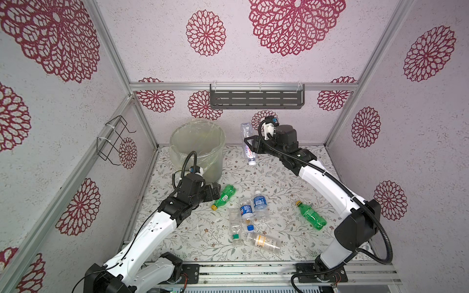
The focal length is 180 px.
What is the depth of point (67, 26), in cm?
61.0
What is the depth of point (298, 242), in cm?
84.2
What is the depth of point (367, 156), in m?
0.919
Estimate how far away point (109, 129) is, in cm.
78.2
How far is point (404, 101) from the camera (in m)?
0.721
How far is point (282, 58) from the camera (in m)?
0.859
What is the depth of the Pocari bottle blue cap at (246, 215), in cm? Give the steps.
Opposite edges: (244, 198), (248, 232)
Physical size ≈ 17.2 cm
Apparent size = √((248 − 244)² + (232 − 198)²) = 34 px
Depth = focal length × physical size / apparent size = 180 × 17.2 / 34 = 91.1 cm
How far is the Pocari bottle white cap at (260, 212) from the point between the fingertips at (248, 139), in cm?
39.7
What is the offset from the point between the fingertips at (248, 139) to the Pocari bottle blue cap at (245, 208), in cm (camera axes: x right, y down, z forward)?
-0.4, 32.1, 10.1
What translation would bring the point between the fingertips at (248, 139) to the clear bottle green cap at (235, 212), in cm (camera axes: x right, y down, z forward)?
-5.2, 34.3, 10.3
